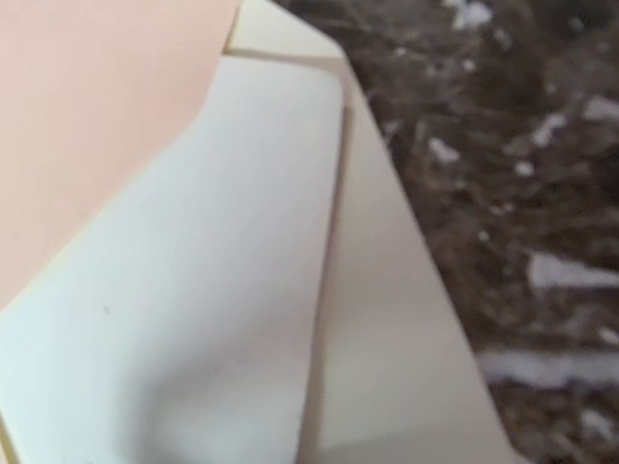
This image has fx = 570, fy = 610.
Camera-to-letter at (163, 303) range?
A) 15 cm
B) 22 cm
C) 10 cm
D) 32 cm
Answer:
C
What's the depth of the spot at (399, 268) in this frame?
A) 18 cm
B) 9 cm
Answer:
B
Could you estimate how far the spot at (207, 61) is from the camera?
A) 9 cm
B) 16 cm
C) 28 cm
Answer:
A
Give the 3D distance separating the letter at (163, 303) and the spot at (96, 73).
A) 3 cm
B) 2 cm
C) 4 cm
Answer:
C
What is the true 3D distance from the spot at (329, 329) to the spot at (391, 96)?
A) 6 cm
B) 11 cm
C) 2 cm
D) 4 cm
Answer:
D
